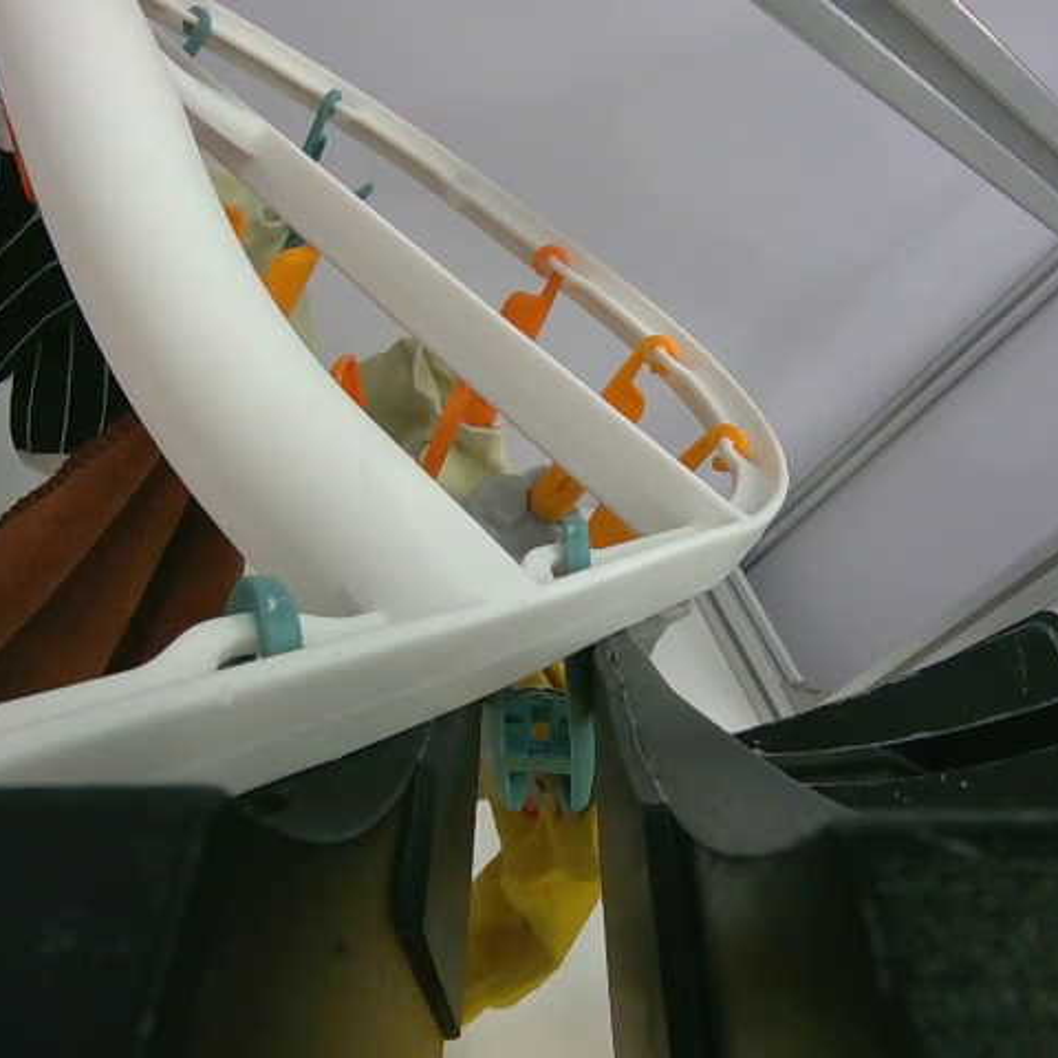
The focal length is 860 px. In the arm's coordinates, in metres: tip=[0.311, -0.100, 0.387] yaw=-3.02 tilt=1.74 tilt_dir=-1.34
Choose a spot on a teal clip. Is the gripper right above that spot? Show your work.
Teal clip: pixel (534, 728)
Going straight down, the gripper lands at: (535, 641)
Error right in the picture ≈ 0.003 m
Error up in the picture ≈ -0.014 m
Picture right, in the arm's axes = (cos(yaw), sin(yaw)) = (cos(-3.02), sin(-3.02)) = (-0.993, -0.121)
Picture up, in the arm's axes = (-sin(yaw), cos(yaw)) = (0.121, -0.993)
Move = error right × picture right + error up × picture up = 0.003 × (-0.993, -0.121) + (-0.014) × (0.121, -0.993) = (-0.005, 0.014) m
Target = tip + move = (0.311, -0.100) + (-0.005, 0.014) = (0.306, -0.086) m
Distance to move = √((-0.005)² + 0.014²) = 0.015 m
Lined up (within 0.02 m)? 0.015 < 0.02, so yes
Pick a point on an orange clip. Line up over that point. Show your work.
Orange clip: pixel (289, 274)
Going straight down, the gripper lands at: (535, 641)
Error right in the picture ≈ -0.065 m
Error up in the picture ≈ 0.108 m
Picture right, in the arm's axes = (cos(yaw), sin(yaw)) = (cos(-3.02), sin(-3.02)) = (-0.993, -0.121)
Picture up, in the arm's axes = (-sin(yaw), cos(yaw)) = (0.121, -0.993)
Move = error right × picture right + error up × picture up = -0.065 × (-0.993, -0.121) + 0.108 × (0.121, -0.993) = (0.078, -0.099) m
Target = tip + move = (0.311, -0.100) + (0.078, -0.099) = (0.389, -0.199) m
Distance to move = √(0.078² + (-0.099)²) = 0.126 m
Already lined up (within 0.02 m)? 0.126 ≥ 0.02, so no
